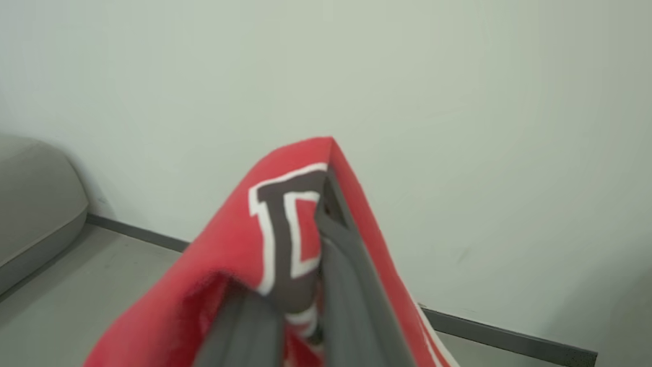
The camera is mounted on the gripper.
* **far object point (593, 213) vs point (179, 188):** point (179, 188)
* **line length point (144, 92) to point (593, 213):** 76.1 cm
* **camera range to point (145, 35):** 60.4 cm
* **point (144, 92) camera distance:** 68.3 cm
